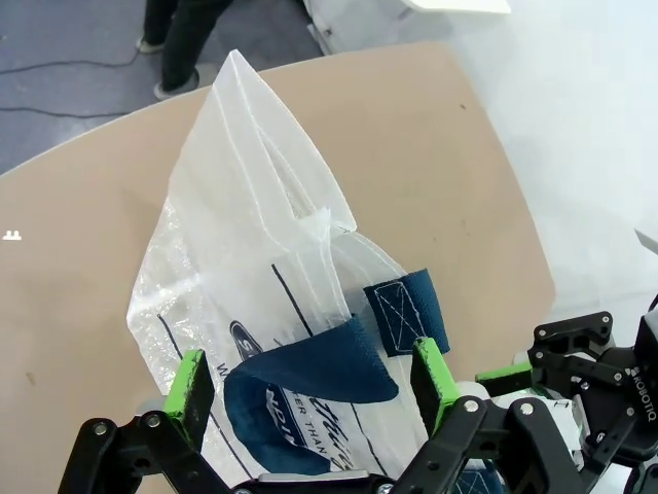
| camera range to point (x=190, y=398) | 11.0 centimetres |
| farther of point (x=608, y=351) and point (x=32, y=178) | Point (x=32, y=178) |
| further back: point (x=574, y=232) or point (x=621, y=183) | Point (x=574, y=232) |
| sensor-to-point (x=543, y=217) distance | 114.6 centimetres |
| sensor-to-point (x=542, y=162) distance | 106.4 centimetres |
